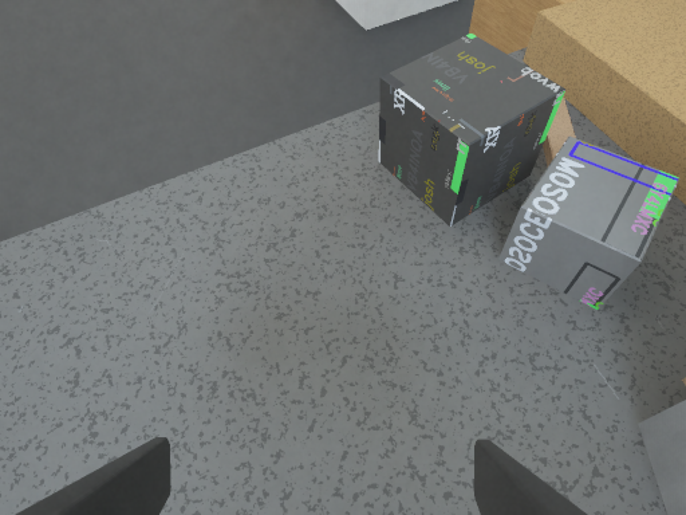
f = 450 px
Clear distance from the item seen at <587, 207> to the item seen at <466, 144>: 15 mm
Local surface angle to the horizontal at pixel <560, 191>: 0 deg
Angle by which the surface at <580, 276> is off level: 90 deg
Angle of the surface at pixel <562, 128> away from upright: 90 deg
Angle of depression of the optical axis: 56 deg
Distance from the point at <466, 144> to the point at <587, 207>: 64 mm
